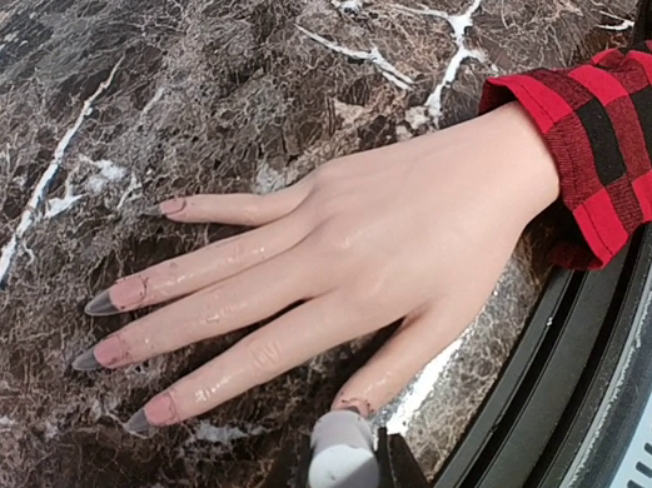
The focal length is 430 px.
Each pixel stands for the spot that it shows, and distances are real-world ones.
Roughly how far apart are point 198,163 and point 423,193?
100 millimetres

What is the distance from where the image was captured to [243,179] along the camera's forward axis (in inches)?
7.28

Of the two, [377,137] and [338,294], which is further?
[377,137]

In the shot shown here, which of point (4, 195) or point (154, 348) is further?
point (4, 195)

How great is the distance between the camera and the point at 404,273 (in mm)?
149

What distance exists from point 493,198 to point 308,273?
7.6 cm

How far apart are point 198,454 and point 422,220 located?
4.90 inches

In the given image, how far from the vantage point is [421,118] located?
0.204m

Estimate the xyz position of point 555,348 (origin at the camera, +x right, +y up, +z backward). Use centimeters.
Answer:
(10.6, -4.9, -17.6)

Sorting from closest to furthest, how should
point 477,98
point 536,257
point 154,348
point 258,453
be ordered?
point 154,348, point 258,453, point 536,257, point 477,98

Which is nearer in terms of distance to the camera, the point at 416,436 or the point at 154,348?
the point at 154,348

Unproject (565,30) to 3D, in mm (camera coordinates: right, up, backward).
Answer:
(167, 148, -243)

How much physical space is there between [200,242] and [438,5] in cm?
20.0

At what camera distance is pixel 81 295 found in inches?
6.40

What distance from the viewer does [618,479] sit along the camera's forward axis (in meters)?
0.157

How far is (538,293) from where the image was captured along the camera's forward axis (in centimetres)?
18.3

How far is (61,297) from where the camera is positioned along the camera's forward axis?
16.1 cm

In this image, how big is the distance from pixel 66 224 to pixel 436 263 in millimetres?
159

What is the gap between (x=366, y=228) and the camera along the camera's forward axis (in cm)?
15.0

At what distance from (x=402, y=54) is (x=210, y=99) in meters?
0.105

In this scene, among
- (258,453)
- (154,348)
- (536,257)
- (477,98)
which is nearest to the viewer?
(154,348)

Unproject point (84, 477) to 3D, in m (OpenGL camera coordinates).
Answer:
(-0.100, -0.097, -0.141)

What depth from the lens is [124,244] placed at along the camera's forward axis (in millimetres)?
171
